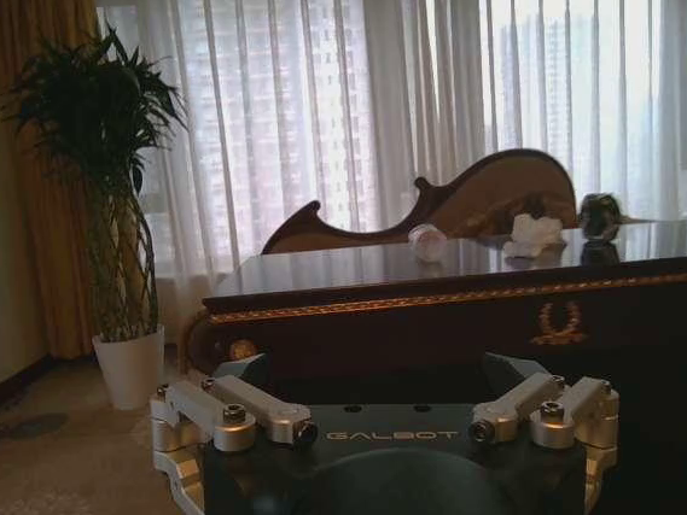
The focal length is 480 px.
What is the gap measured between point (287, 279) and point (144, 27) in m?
2.610

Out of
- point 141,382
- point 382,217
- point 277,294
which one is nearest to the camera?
point 277,294

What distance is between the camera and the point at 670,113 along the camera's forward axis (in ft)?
9.881

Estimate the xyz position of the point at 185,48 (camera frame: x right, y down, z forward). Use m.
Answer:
(-0.932, -1.233, 2.806)

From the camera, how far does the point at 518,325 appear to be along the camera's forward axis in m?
0.789

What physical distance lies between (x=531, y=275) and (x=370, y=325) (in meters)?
0.271

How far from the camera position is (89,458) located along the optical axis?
187.1cm

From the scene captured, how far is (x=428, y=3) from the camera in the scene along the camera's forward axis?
285.3 centimetres

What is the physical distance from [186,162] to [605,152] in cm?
264.5

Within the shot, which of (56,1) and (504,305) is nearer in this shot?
(504,305)

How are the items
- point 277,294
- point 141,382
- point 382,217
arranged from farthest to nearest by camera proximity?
point 382,217, point 141,382, point 277,294

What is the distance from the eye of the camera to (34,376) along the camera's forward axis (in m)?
2.734

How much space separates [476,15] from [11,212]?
2957 millimetres

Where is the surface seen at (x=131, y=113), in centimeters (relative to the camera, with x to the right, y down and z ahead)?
(-94.2, -63.8, 211.8)

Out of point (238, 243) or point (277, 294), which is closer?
point (277, 294)

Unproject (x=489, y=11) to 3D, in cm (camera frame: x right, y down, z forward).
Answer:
(89.7, -151.4, 288.5)

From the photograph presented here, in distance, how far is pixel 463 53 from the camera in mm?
2916

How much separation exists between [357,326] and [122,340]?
1.863m

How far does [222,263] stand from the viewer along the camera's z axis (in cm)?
299.8

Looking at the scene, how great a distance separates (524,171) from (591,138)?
983 millimetres

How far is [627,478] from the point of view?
1.320m

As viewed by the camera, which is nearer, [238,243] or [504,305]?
[504,305]

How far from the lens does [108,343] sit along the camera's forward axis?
2239mm
